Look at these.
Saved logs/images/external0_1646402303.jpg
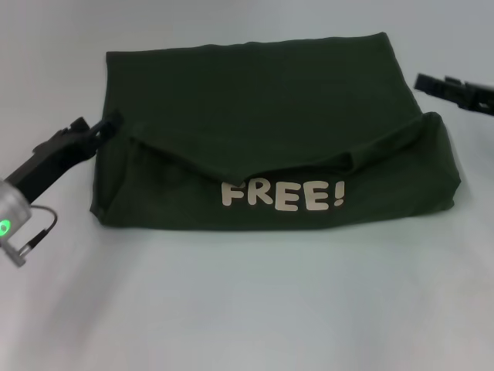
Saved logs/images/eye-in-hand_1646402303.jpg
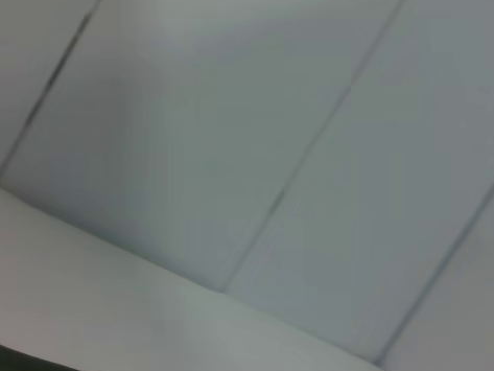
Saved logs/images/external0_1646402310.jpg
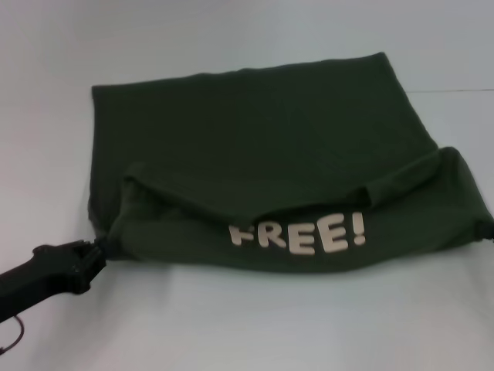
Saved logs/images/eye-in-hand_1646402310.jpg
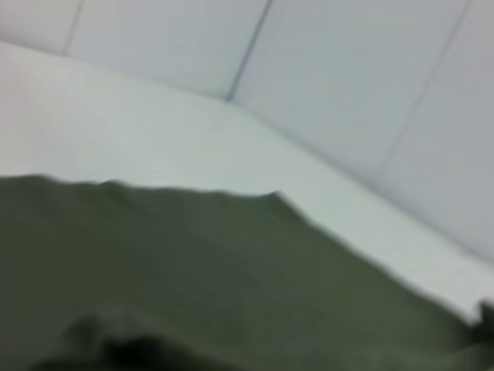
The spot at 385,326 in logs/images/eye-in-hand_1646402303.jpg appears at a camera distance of 1199 millimeters.
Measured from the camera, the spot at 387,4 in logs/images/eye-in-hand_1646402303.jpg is 996 millimeters away.
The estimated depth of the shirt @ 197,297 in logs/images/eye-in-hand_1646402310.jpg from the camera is 438 millimeters.
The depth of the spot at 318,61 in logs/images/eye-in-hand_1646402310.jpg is 1181 millimeters.
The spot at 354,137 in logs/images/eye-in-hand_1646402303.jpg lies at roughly 1045 millimeters from the camera.
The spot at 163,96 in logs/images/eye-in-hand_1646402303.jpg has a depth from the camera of 897 millimeters.
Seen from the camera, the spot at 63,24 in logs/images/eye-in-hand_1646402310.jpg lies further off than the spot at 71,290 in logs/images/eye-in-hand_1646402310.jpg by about 628 millimeters.
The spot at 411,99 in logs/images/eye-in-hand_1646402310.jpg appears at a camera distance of 1054 millimeters.
